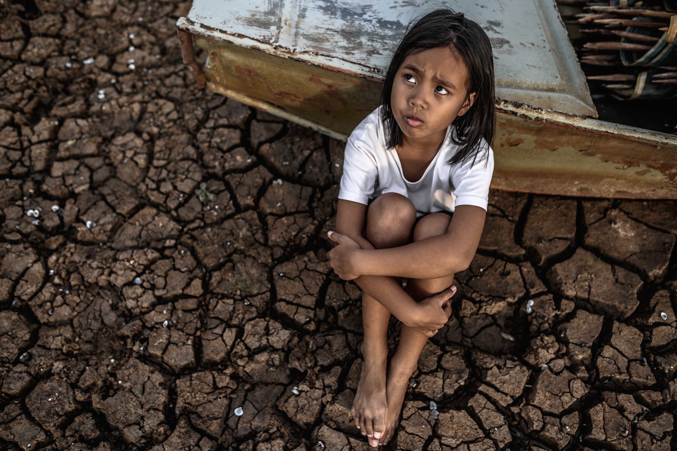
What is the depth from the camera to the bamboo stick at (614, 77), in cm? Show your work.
Edge pixels: (586, 77), (635, 77)
Physical size across the view ≈ 24.7 cm
Apparent size = 635 − 586 = 49 px
Focal length ≈ 450 px
Depth = focal length × physical size / apparent size = 450 × 24.7 / 49 = 226.8 cm
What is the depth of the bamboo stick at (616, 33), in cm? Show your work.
Edge pixels: (582, 29), (658, 40)
Physical size across the view ≈ 38.3 cm
Apparent size = √((658 − 582)² + (40 − 29)²) = 77 px
Depth = focal length × physical size / apparent size = 450 × 38.3 / 77 = 223.8 cm
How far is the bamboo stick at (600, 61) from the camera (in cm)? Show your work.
Edge pixels: (580, 61), (620, 61)
Physical size across the view ≈ 20.9 cm
Apparent size = 620 − 580 = 40 px
Depth = focal length × physical size / apparent size = 450 × 20.9 / 40 = 235.1 cm
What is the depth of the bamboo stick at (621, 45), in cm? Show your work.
Edge pixels: (583, 45), (651, 47)
Physical size across the view ≈ 34.6 cm
Apparent size = √((651 − 583)² + (47 − 45)²) = 68 px
Depth = focal length × physical size / apparent size = 450 × 34.6 / 68 = 229.0 cm
